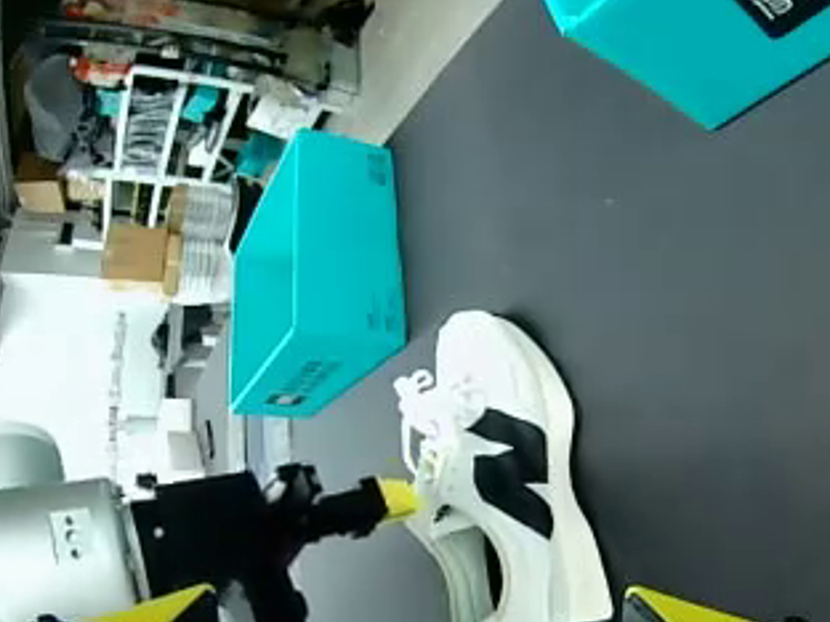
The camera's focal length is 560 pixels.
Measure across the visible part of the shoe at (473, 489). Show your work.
Actual size ≈ 11.3 cm
Opposite edges: (420, 501), (571, 470)
Size in pixels = √((571 - 420)² + (501 - 470)²) = 154 px
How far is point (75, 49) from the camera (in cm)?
237.6
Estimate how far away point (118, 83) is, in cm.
268.3
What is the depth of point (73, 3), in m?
2.189
